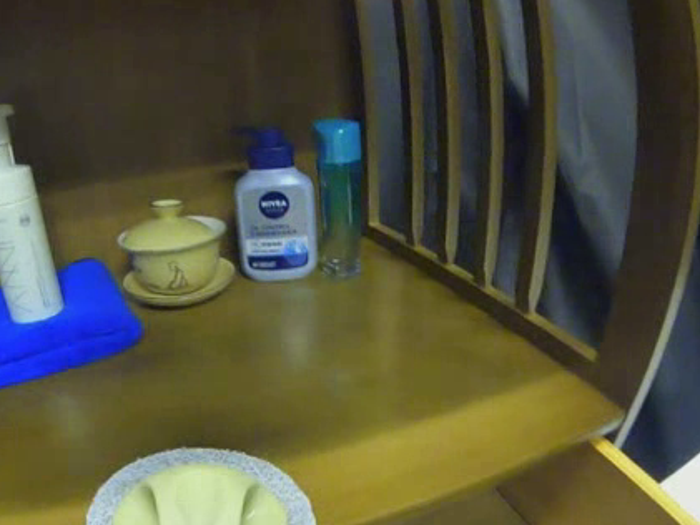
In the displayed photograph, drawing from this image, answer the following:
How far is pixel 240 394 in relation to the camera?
292mm

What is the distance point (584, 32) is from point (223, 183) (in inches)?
33.33

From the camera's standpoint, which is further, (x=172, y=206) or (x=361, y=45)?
(x=361, y=45)

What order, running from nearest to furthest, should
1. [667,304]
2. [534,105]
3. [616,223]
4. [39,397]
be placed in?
[667,304] → [39,397] → [534,105] → [616,223]

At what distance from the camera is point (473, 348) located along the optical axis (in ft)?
1.123

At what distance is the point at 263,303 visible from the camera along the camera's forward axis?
40.4cm

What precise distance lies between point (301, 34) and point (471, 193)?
233 millimetres

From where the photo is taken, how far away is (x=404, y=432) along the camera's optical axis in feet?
0.862

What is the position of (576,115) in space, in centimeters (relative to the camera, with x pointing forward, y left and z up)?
(94.7, -44.6, 32.5)

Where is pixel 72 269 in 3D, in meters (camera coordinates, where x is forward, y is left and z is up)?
(0.420, 0.234, -0.003)

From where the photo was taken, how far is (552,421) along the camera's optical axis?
0.881 feet

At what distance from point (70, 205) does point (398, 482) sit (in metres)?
0.372

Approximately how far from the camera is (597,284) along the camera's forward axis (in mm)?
988

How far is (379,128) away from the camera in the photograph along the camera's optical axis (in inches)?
19.53

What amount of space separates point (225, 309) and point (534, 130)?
10.19 inches

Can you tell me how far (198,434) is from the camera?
0.836ft

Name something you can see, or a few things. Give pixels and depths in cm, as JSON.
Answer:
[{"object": "white pump bottle", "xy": [15, 220], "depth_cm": 31.9}, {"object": "slim teal bottle", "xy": [340, 195], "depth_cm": 42.0}, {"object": "blue cap", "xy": [268, 150], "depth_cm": 40.0}, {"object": "folded blue cloth", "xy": [44, 336], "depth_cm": 30.4}, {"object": "saucer", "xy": [198, 296], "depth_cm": 38.3}]

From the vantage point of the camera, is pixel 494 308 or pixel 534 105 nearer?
pixel 534 105
